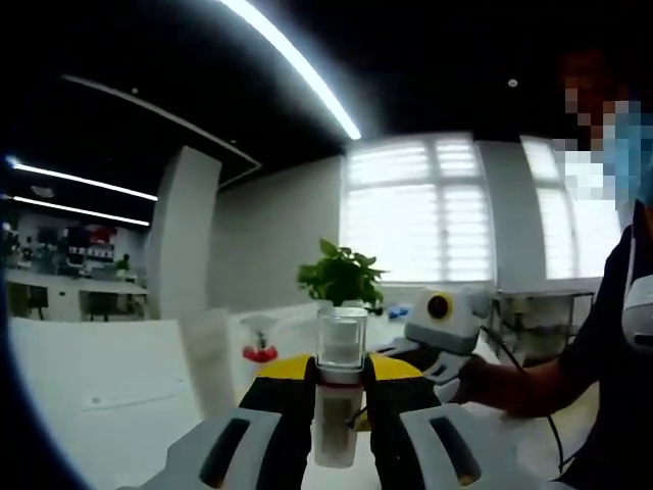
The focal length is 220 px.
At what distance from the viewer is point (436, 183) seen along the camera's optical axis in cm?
217.8

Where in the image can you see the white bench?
(92, 383)

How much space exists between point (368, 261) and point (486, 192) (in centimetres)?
196.9

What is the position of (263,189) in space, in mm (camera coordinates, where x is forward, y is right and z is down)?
(3192, -1158, -1094)

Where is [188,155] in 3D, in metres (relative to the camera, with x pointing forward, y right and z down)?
(2.093, -1.929, -1.333)

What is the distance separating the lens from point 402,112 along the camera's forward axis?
2.16 metres

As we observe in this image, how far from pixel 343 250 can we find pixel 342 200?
1757 mm

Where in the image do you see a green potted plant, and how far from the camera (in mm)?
(341, 276), 851 mm

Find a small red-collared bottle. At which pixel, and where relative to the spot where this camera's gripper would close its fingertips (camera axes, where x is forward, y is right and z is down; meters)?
[259,342], offset (0.109, -0.089, 0.050)

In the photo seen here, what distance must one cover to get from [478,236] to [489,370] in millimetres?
2246

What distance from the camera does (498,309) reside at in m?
1.60

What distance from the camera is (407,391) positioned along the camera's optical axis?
72 millimetres

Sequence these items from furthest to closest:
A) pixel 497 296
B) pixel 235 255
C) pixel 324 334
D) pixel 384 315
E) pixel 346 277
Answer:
pixel 235 255 → pixel 497 296 → pixel 384 315 → pixel 346 277 → pixel 324 334

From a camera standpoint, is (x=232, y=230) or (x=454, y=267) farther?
(x=232, y=230)

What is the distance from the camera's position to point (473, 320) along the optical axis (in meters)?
0.17

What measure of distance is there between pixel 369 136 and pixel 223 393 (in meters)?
3.04

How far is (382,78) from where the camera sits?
5.387 ft

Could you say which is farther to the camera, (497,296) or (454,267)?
(454,267)

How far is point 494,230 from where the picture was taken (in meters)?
1.83

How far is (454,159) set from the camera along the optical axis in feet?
6.86

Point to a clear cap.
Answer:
(342,339)
